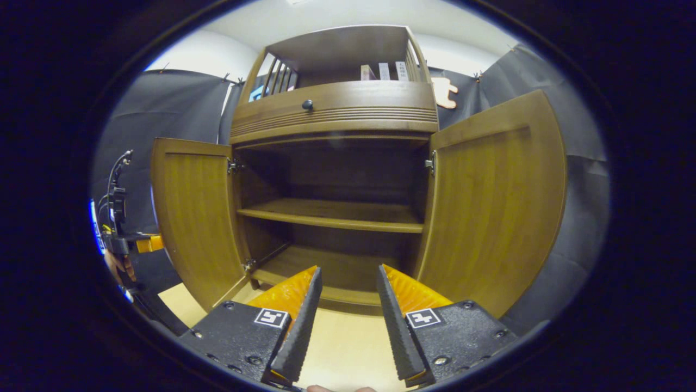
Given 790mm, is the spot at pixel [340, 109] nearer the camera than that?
Yes

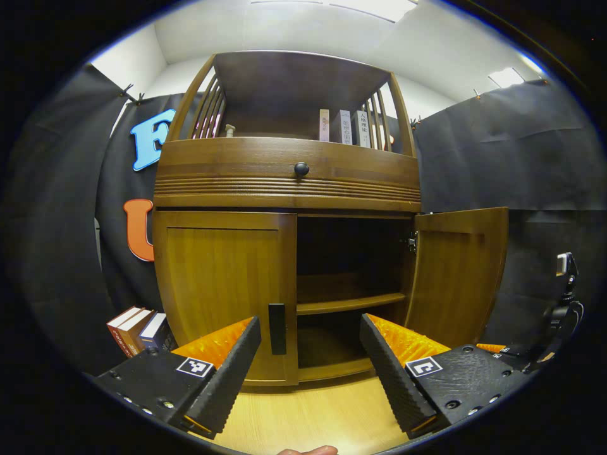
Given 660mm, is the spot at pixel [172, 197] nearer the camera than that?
Yes

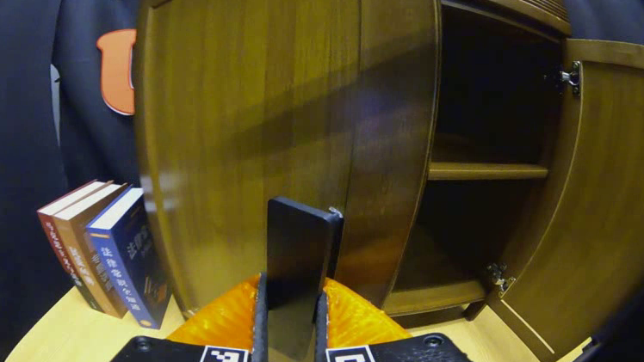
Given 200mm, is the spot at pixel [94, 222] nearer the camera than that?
No

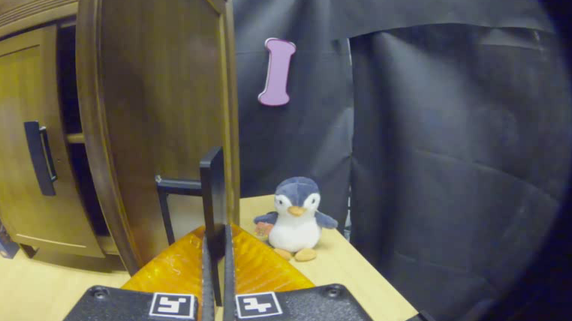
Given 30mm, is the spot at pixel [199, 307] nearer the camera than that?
No

